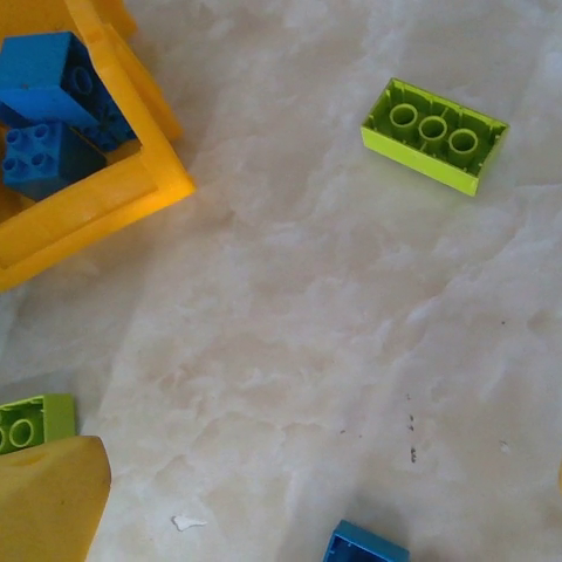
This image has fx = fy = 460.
Query: After going 7 centimetres forward, am I still short of the yellow bin at 13,237?
Result: Yes.
Query: What tool-frame translation puts the tip on the blue brick at 47,79?
Result: 13.4 centimetres left, 6.7 centimetres up, 16.8 centimetres forward.
Query: how much to move the arm left or right and up or down so it lines up with the blue lego at 47,157
Result: 14.4 centimetres left, 3.1 centimetres up.
Query: Along the line the hand is pointing, how far ahead of the fingertips does the blue lego at 47,157 lie?
Result: 16.7 centimetres.
Query: Which way, and how far, should the hand shift sideways to be centered on the yellow bin at 13,237?
Result: 15.7 centimetres left.
